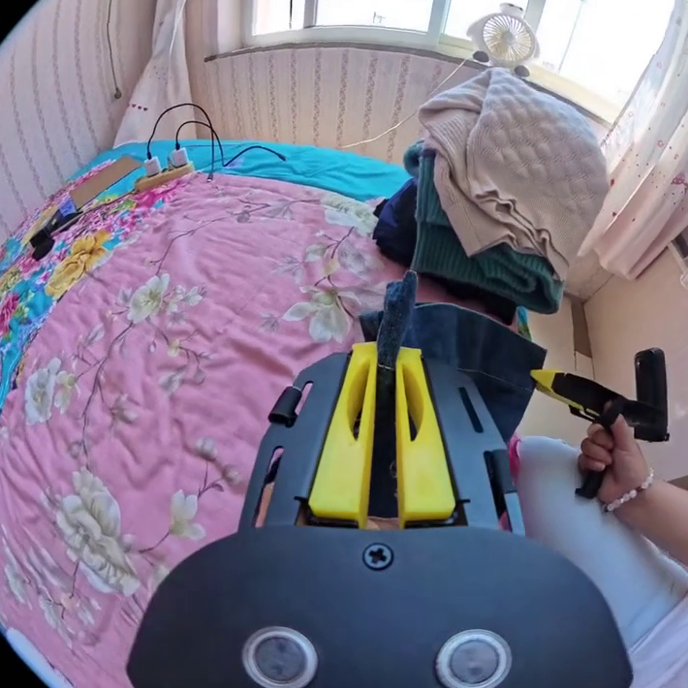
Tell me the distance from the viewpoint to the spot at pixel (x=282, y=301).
404 mm
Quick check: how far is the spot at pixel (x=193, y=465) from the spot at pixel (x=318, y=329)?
234 mm
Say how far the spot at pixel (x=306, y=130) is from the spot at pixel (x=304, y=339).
1285 mm
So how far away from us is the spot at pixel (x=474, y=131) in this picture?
251 mm
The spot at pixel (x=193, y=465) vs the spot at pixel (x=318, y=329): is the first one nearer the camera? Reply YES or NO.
YES
